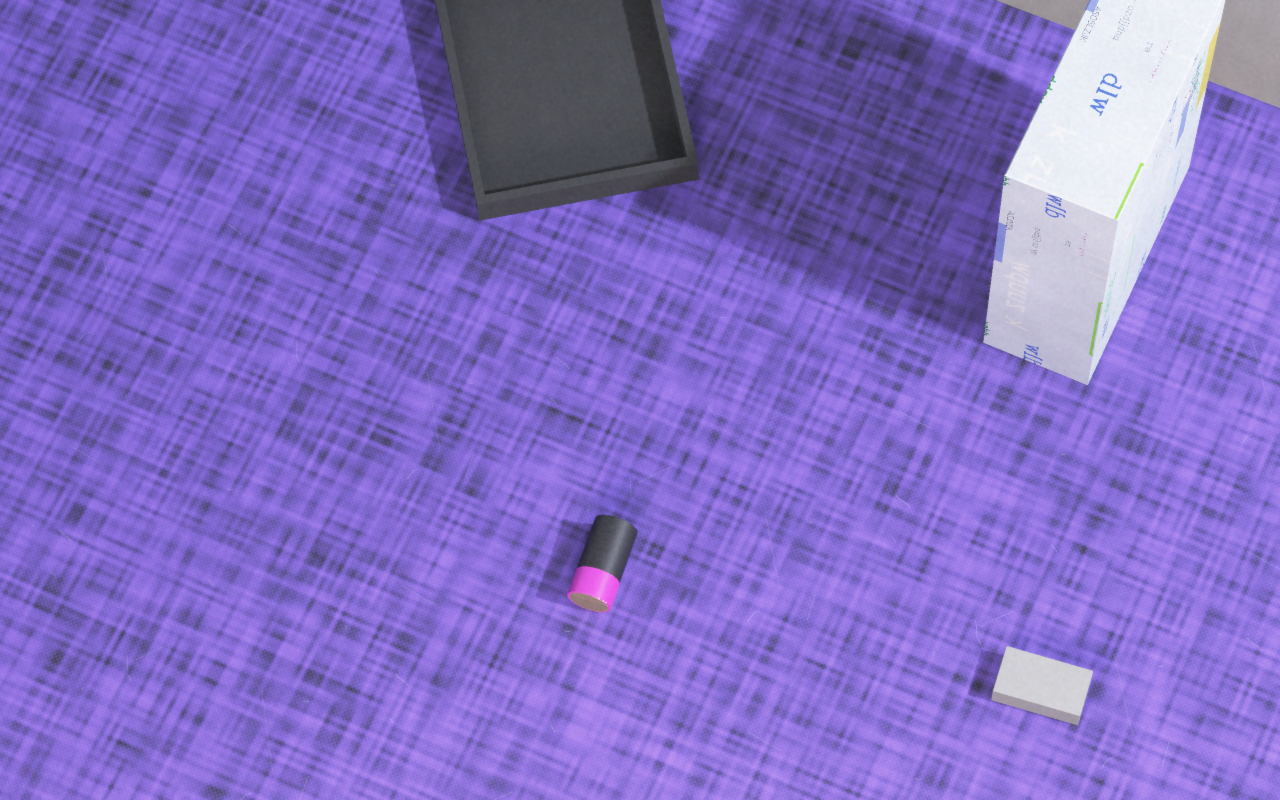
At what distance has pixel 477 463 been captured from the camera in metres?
2.34

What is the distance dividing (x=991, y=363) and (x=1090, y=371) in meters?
0.06

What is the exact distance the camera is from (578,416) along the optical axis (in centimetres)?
235.5

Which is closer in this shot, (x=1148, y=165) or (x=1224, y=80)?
(x=1148, y=165)

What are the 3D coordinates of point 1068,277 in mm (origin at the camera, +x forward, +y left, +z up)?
(2243, -238, 68)

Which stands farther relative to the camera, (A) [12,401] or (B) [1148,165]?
(A) [12,401]

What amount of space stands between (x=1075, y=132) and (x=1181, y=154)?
0.18 metres

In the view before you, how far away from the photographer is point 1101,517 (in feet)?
7.61

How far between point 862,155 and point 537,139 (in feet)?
0.64

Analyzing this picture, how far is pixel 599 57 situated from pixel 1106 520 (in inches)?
16.66

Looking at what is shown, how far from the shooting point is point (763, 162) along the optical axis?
2420mm

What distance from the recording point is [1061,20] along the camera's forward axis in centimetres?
268.6

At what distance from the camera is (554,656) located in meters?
2.29

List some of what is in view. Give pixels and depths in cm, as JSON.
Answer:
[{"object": "box", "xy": [1097, 178], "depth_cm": 216.8}, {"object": "block", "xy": [1042, 685], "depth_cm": 226.3}]

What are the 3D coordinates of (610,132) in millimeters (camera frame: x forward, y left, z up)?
(2427, 18, 161)

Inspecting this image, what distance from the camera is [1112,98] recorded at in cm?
218.8

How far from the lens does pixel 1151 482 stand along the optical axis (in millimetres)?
2329

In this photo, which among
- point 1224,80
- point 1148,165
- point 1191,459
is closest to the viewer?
point 1148,165
